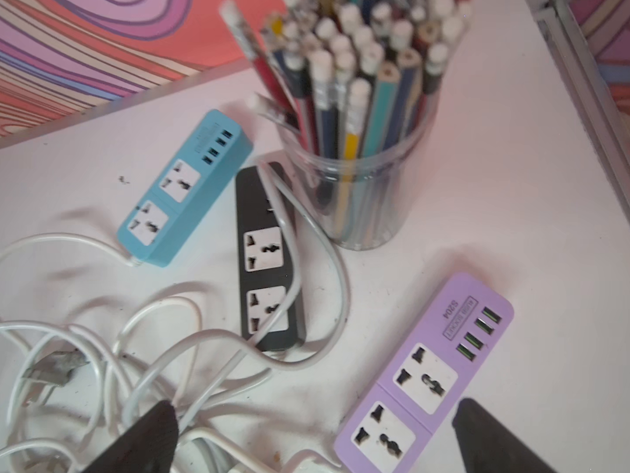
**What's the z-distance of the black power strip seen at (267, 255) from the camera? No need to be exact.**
10 inches.

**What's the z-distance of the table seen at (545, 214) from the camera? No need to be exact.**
10 inches.

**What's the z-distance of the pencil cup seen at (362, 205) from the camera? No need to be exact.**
7 inches.

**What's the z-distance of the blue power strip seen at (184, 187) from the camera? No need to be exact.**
12 inches.

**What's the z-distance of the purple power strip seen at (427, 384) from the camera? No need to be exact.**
8 inches.

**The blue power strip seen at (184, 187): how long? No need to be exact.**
6 inches.

